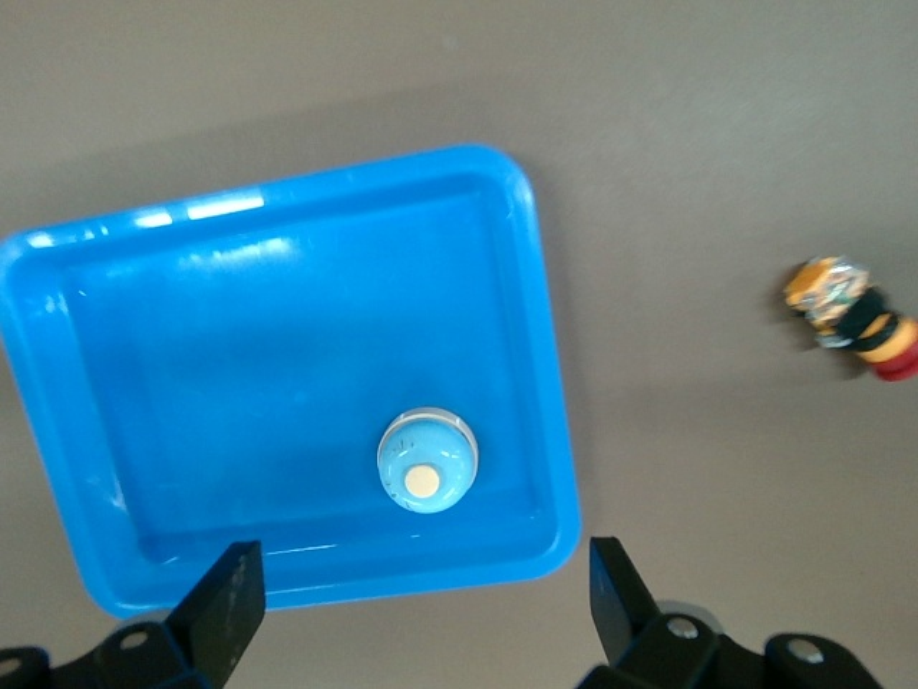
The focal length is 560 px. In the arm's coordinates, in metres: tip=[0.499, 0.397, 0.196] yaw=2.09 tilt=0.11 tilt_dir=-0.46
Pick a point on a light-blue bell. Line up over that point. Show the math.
Light-blue bell: pixel (426, 460)
Going straight down, the gripper lands at: (470, 386)
Error right in the image ~ -0.024 m
Error up in the image ~ -0.036 m
Image right, in the arm's axes = (cos(yaw), sin(yaw)) = (cos(2.09), sin(2.09)) = (-0.496, 0.868)
Image up, in the arm's axes = (-sin(yaw), cos(yaw)) = (-0.868, -0.496)
Move = error right * image right + error up * image up = -0.024 * (-0.496, 0.868) + (-0.036) * (-0.868, -0.496) = (0.043, -0.003) m
Target = tip + move = (0.499, 0.397) + (0.043, -0.003) = (0.542, 0.394) m
Length of the move = sqrt(0.043**2 + (-0.003)**2) = 0.043 m
Lined up to begin with (within 0.02 m)? 0.043 >= 0.02, so no
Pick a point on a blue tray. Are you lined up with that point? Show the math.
Blue tray: pixel (172, 359)
Going straight down, the gripper lands at: (470, 386)
Error right in the image ~ -0.195 m
Error up in the image ~ 0.018 m
Image right, in the arm's axes = (cos(yaw), sin(yaw)) = (cos(2.09), sin(2.09)) = (-0.496, 0.868)
Image up, in the arm's axes = (-sin(yaw), cos(yaw)) = (-0.868, -0.496)
Move = error right * image right + error up * image up = -0.195 * (-0.496, 0.868) + 0.018 * (-0.868, -0.496) = (0.081, -0.178) m
Target = tip + move = (0.499, 0.397) + (0.081, -0.178) = (0.580, 0.219) m
Length of the move = sqrt(0.081**2 + (-0.178)**2) = 0.196 m
Lined up (within 0.02 m)? 0.196 >= 0.02, so no
